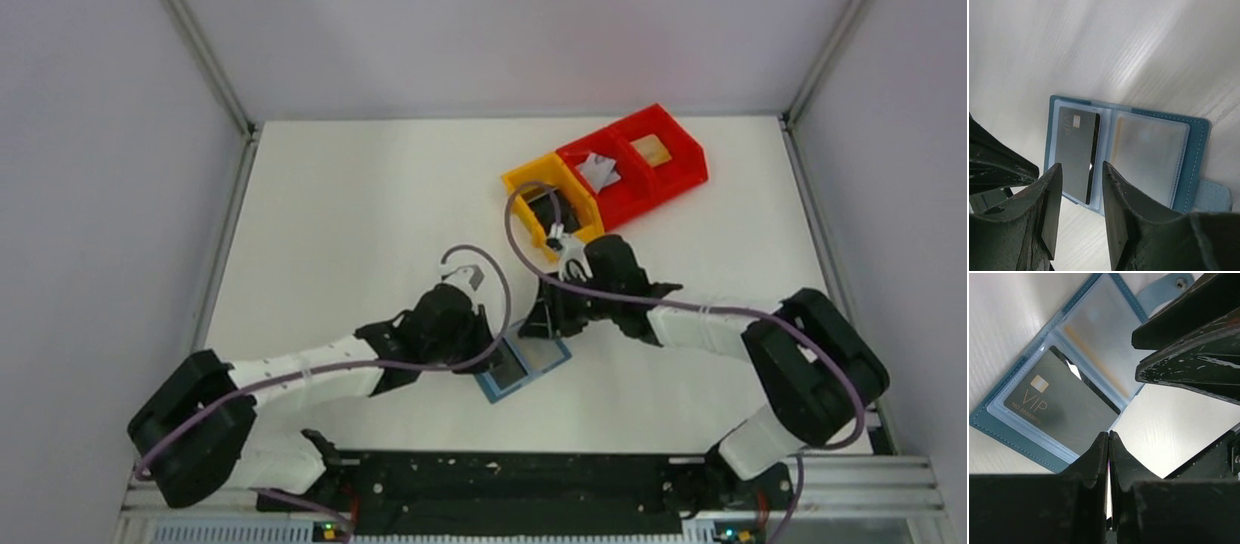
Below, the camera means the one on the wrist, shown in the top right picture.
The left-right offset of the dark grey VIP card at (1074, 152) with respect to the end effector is 1.0 centimetres to the left.
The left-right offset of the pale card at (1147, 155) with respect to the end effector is 4.9 centimetres to the right.
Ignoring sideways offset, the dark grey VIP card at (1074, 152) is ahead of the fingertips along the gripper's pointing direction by 4.8 centimetres.
